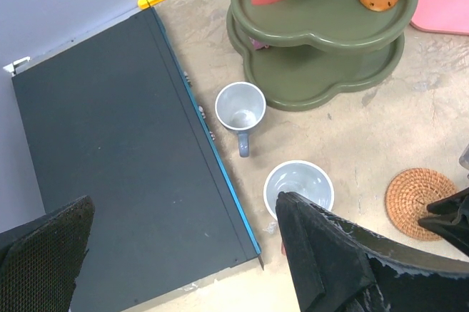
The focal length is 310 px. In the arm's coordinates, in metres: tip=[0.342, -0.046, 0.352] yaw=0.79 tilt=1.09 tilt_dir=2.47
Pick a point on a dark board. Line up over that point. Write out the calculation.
Dark board: pixel (122, 148)
Where the gripper would land: (240, 217)
Offset right in the image ≈ -0.183 m
Offset up in the image ≈ 0.106 m
Image right, in the arm's axes = (cos(yaw), sin(yaw)) = (cos(0.79), sin(0.79)) = (0.704, 0.710)
Image up, in the arm's axes = (-sin(yaw), cos(yaw)) = (-0.710, 0.704)
Move = offset right · image right + offset up · image up = -0.183 · (0.704, 0.710) + 0.106 · (-0.710, 0.704) = (-0.204, -0.055) m
Goal = tip + move = (0.342, -0.046) + (-0.204, -0.055) = (0.138, -0.101) m
Length of the move = √((-0.204)² + (-0.055)²) = 0.211 m
Lined up to begin with (within 0.02 m)? 0.211 ≥ 0.02, so no
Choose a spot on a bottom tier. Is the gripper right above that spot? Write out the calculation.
Bottom tier: pixel (300, 75)
Where the gripper would land: (240, 217)
Offset right in the image ≈ 0.100 m
Offset up in the image ≈ 0.224 m
Image right, in the arm's axes = (cos(yaw), sin(yaw)) = (cos(0.79), sin(0.79)) = (0.704, 0.710)
Image up, in the arm's axes = (-sin(yaw), cos(yaw)) = (-0.710, 0.704)
Move = offset right · image right + offset up · image up = 0.100 · (0.704, 0.710) + 0.224 · (-0.710, 0.704) = (-0.089, 0.229) m
Goal = tip + move = (0.342, -0.046) + (-0.089, 0.229) = (0.253, 0.183) m
Length of the move = √((-0.089)² + 0.229²) = 0.246 m
Lined up (within 0.02 m)? 0.246 ≥ 0.02, so no
